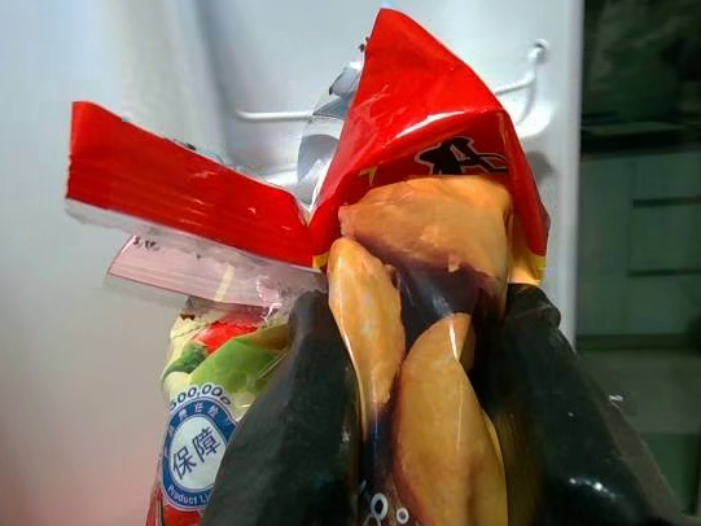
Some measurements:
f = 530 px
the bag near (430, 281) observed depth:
7.3 cm
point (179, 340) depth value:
12.0 cm
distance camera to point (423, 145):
8.2 cm
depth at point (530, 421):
5.9 cm
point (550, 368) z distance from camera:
6.5 cm
